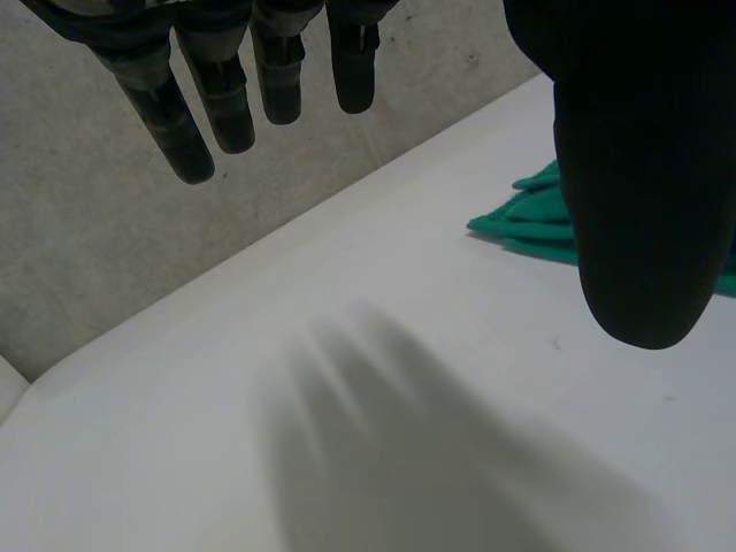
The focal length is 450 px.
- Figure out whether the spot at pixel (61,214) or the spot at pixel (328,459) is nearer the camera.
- the spot at pixel (328,459)
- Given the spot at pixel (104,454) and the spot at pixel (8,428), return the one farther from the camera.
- the spot at pixel (8,428)
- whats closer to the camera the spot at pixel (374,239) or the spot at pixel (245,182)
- the spot at pixel (374,239)
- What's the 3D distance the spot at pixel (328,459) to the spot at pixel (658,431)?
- 125 millimeters
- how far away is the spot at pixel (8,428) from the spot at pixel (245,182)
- 389 millimeters
